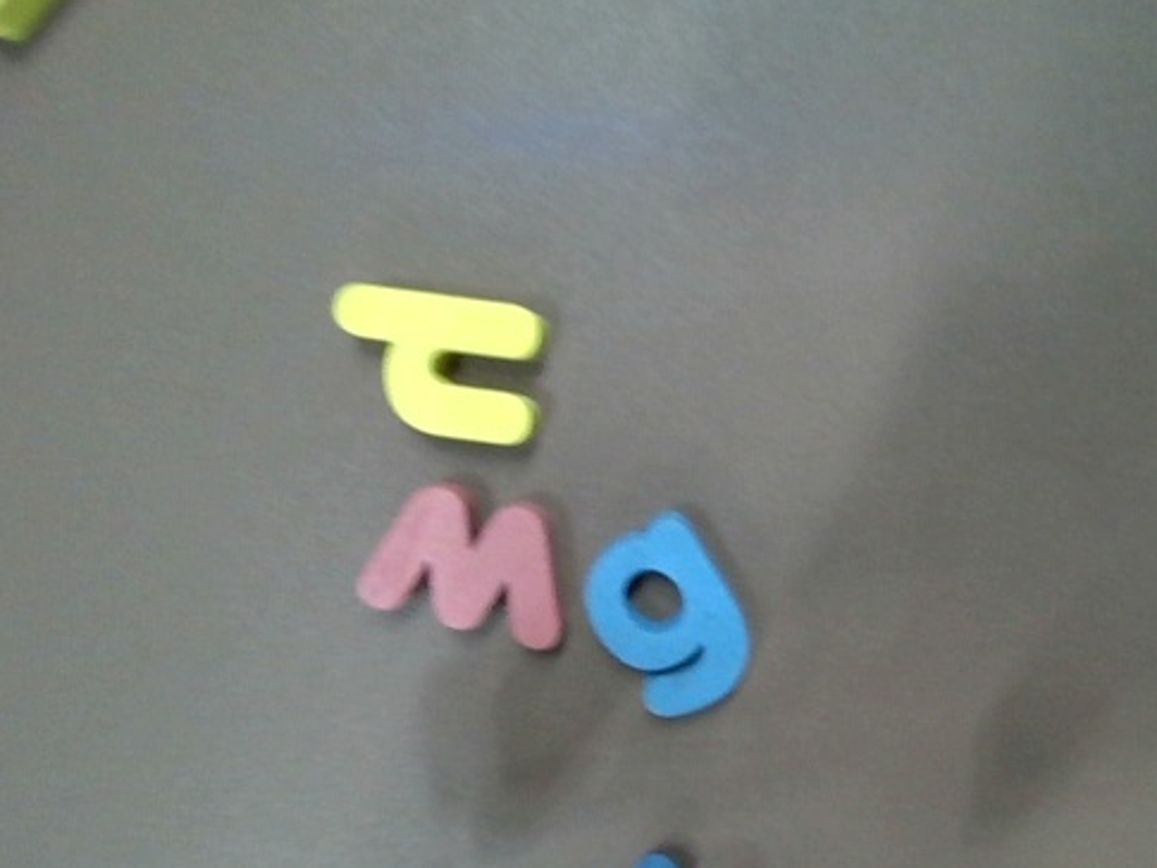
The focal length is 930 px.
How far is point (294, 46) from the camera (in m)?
0.151
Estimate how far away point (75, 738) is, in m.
0.171
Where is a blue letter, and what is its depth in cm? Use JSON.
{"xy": [693, 654], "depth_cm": 16.5}
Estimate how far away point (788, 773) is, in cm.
17.4
